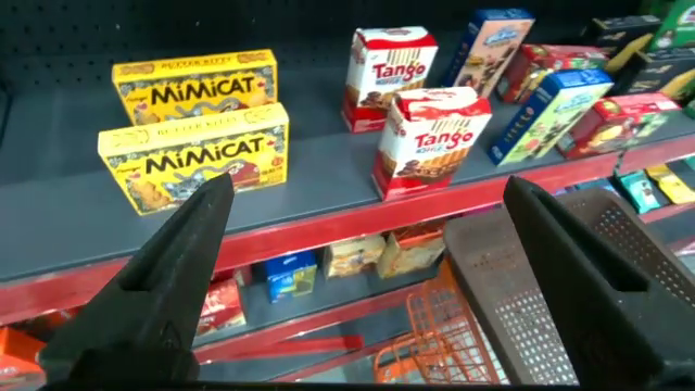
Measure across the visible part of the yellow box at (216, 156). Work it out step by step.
Actual size ≈ 17.6 cm
Opposite edges: (111, 174), (288, 145)
Size in the image = √((288 − 111)² + (174 − 145)²) = 179 px
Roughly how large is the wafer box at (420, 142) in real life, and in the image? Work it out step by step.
Actual size ≈ 15.5 cm
Opposite edges: (384, 199), (455, 87)
Size in the image = √((455 − 384)² + (199 − 87)²) = 133 px
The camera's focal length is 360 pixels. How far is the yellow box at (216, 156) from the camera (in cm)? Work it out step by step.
Depth = focal length × actual size ÷ size in the image = 360 × 17.6 ÷ 179 = 35.4 cm
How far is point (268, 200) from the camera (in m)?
0.44
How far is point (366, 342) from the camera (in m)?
1.17
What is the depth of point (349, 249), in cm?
75.7
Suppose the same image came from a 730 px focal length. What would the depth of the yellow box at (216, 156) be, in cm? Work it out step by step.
Depth = focal length × actual size ÷ size in the image = 730 × 17.6 ÷ 179 = 71.8 cm
